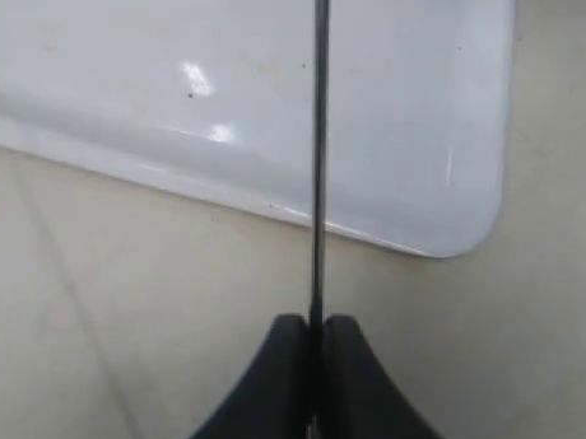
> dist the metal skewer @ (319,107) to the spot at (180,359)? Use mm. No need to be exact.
around 91mm
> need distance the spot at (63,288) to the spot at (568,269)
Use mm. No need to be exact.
around 188mm
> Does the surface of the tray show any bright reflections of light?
Yes, it does.
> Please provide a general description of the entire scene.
A dark gripper at the bottom of the view meets a thin, rod-like object that extends up to the top edge of the photo. Behind the rod, a shiny white tray with rounded corners rests on a beige surface. A faint, dark diagonal line runs across that surface on the left.
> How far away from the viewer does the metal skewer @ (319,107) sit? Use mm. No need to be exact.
around 207mm
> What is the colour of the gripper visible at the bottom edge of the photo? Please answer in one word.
Black
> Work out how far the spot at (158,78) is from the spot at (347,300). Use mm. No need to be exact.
around 90mm
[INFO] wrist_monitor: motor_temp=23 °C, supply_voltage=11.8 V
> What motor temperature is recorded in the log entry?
The recorded motor temperature is 23 °C.
